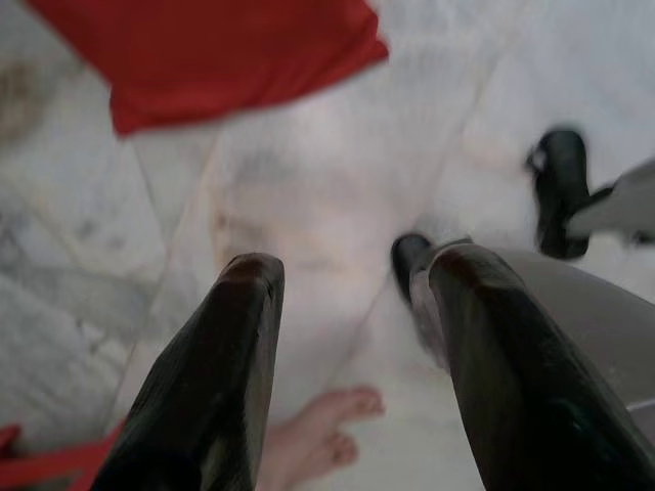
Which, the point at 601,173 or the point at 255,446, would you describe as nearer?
the point at 255,446

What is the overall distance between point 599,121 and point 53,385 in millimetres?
943

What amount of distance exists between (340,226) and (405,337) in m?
0.203

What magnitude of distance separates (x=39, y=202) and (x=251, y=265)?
69.7cm

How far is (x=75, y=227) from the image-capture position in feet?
2.095

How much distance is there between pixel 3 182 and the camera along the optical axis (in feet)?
2.058

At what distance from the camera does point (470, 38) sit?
0.563 m

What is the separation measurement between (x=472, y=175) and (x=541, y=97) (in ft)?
0.461

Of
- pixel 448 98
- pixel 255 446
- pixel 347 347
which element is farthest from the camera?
pixel 347 347

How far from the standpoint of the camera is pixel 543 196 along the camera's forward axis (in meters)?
0.510

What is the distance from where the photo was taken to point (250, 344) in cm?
6.5

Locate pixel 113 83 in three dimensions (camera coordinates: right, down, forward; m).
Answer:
(-0.269, -0.202, 0.510)

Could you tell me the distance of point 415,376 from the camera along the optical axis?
2.179ft

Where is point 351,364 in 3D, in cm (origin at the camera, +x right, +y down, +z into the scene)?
(3.3, 18.9, 66.3)

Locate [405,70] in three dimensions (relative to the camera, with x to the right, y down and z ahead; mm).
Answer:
(104, -245, 574)

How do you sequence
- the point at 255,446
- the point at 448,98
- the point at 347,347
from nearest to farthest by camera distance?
the point at 255,446 → the point at 448,98 → the point at 347,347

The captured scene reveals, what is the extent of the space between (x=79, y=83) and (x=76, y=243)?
0.239 m

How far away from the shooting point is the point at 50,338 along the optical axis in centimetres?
67.5

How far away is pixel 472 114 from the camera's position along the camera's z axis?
22.95 inches

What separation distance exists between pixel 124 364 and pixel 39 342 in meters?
0.142

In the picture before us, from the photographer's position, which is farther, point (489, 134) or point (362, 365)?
point (362, 365)

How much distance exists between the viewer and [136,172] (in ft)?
2.028

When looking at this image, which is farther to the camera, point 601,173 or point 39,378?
point 39,378
